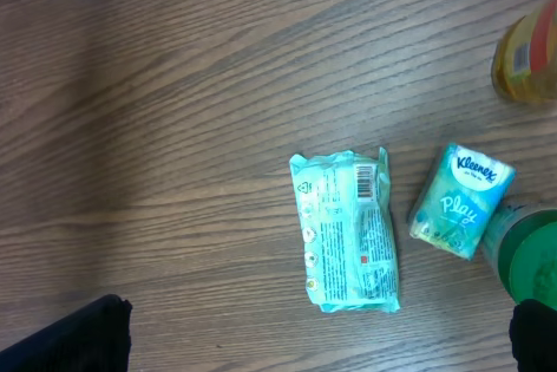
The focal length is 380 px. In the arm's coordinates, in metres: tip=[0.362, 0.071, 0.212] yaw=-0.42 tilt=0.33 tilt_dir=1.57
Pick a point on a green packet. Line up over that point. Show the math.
Green packet: at (341, 180)
Spot straight below the gripper: (367, 190)
Offset right in the picture ≈ -0.020 m
Offset up in the picture ≈ 0.006 m
Picture right, in the arm's axes = (cos(yaw), sin(yaw)) = (cos(-0.42), sin(-0.42)) = (0.913, -0.408)
Picture up, in the arm's axes = (-sin(yaw), cos(yaw)) = (0.408, 0.913)
Move = offset right × picture right + offset up × picture up = -0.020 × (0.913, -0.408) + 0.006 × (0.408, 0.913) = (-0.016, 0.014) m
Target = tip + move = (0.362, 0.071) + (-0.016, 0.014) = (0.346, 0.085) m
Distance to move = √((-0.016)² + 0.014²) = 0.021 m
Lined up before the move (within 0.02 m)? 0.021 ≥ 0.02, so no
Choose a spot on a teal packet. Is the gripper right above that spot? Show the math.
Teal packet: at (470, 178)
Spot straight below the gripper: (367, 190)
Offset right in the picture ≈ 0.072 m
Offset up in the picture ≈ 0.011 m
Picture right, in the arm's axes = (cos(yaw), sin(yaw)) = (cos(-0.42), sin(-0.42)) = (0.913, -0.408)
Picture up, in the arm's axes = (-sin(yaw), cos(yaw)) = (0.408, 0.913)
Move = offset right × picture right + offset up × picture up = 0.072 × (0.913, -0.408) + 0.011 × (0.408, 0.913) = (0.070, -0.019) m
Target = tip + move = (0.362, 0.071) + (0.070, -0.019) = (0.432, 0.052) m
Distance to move = √(0.070² + (-0.019)²) = 0.073 m
Lined up (within 0.02 m)? 0.073 ≥ 0.02, so no
